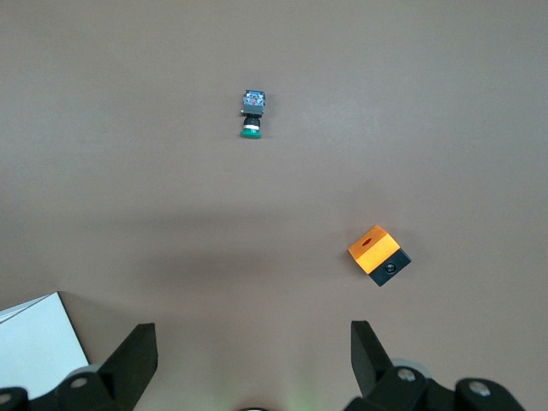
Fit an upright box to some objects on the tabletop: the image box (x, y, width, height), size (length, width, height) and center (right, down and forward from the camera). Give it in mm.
1. orange and black block: [348, 225, 63, 61]; [73, 72, 77]; [184, 84, 594] mm

